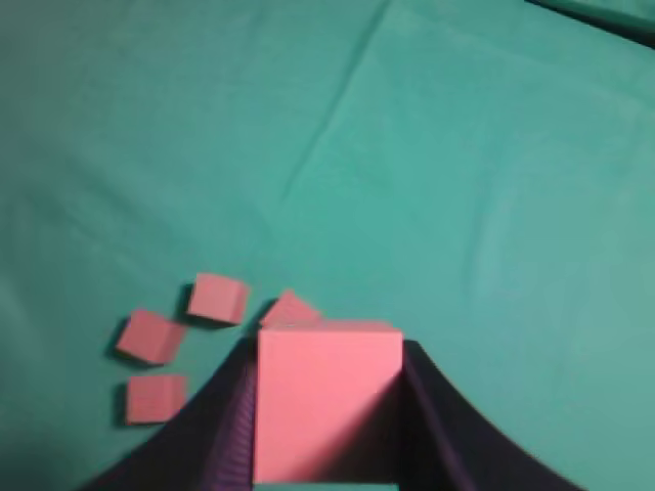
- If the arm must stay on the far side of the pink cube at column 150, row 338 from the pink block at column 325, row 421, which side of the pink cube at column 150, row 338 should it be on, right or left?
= left
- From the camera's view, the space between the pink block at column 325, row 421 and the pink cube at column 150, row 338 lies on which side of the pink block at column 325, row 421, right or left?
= left
